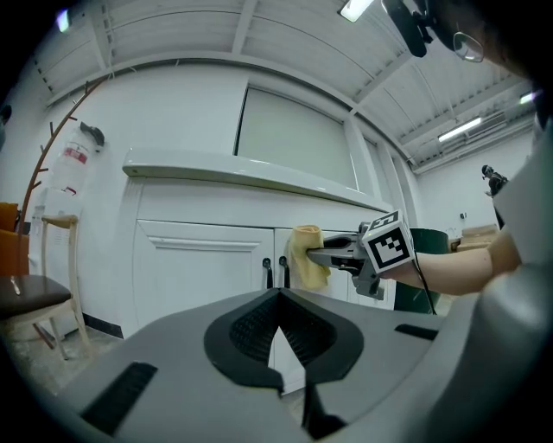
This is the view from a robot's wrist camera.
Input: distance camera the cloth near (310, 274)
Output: 0.289 m
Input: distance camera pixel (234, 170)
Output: 0.241 m
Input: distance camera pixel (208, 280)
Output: 0.221 m
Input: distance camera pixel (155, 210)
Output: 0.201 m
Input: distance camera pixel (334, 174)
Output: 1.366 m
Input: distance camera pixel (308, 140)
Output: 1.330 m
